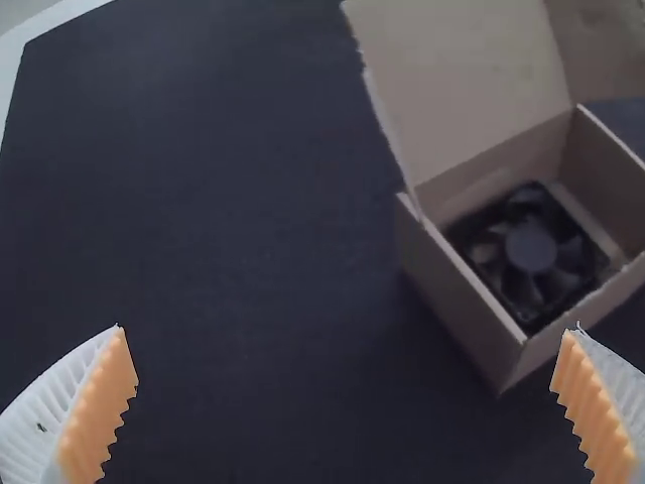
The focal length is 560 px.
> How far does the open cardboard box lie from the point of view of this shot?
36.1 centimeters
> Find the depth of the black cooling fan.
38.0 centimeters
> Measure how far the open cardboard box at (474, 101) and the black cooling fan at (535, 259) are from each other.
12.0 centimeters
